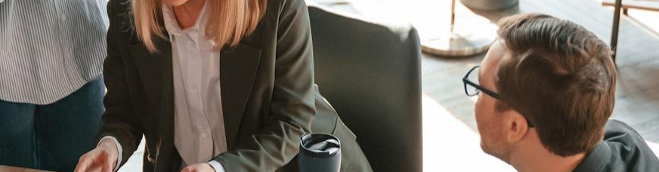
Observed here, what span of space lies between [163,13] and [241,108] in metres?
0.25

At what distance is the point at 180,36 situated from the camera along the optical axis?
8.39 feet

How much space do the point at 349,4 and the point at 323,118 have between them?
259cm

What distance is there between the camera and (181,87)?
261cm

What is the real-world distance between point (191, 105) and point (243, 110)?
4.8 inches

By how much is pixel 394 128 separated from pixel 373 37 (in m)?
0.21

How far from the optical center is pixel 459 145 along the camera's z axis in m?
4.12

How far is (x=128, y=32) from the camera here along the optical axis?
8.46ft

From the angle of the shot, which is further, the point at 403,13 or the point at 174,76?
the point at 403,13

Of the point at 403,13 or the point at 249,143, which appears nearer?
the point at 249,143

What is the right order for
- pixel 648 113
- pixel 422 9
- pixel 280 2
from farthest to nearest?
1. pixel 422 9
2. pixel 648 113
3. pixel 280 2

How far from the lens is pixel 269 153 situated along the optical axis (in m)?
2.53

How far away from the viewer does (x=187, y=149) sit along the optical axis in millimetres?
2678

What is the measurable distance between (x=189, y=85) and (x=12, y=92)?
0.42 m

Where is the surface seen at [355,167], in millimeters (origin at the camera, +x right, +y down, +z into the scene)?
(53, 168, 2642)

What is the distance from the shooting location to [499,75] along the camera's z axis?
1964 mm

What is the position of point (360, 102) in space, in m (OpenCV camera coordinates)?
(0.07, 0.04, 2.80)

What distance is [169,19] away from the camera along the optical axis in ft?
8.36

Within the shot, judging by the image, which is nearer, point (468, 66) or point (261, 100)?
point (261, 100)

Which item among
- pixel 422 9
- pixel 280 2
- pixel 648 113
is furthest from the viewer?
pixel 422 9

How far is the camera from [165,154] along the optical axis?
267 cm

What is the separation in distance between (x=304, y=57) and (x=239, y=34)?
0.16m

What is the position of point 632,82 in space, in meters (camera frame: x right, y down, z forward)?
(1.06, -0.01, 4.57)
